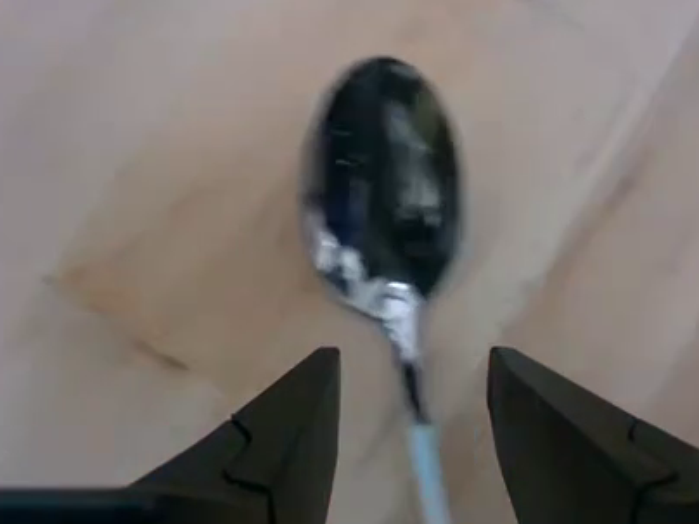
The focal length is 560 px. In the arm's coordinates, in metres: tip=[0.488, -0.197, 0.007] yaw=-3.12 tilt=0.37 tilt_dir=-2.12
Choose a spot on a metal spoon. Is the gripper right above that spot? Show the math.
Metal spoon: pixel (381, 182)
Going straight down, the gripper lands at: (399, 353)
Gap right in the image ≈ -0.008 m
Gap up in the image ≈ 0.036 m
Image right, in the arm's axes = (cos(yaw), sin(yaw)) = (cos(-3.12), sin(-3.12)) = (-1.000, -0.022)
Image up, in the arm's axes = (-sin(yaw), cos(yaw)) = (0.022, -1.000)
Move = gap right × image right + gap up × image up = -0.008 × (-1.000, -0.022) + 0.036 × (0.022, -1.000) = (0.009, -0.036) m
New position = tip + move = (0.488, -0.197) + (0.009, -0.036) = (0.497, -0.233) m
Length of the move = √(0.009² + (-0.036)²) = 0.037 m
Lined up (within 0.02 m)? 0.037 ≥ 0.02, so no
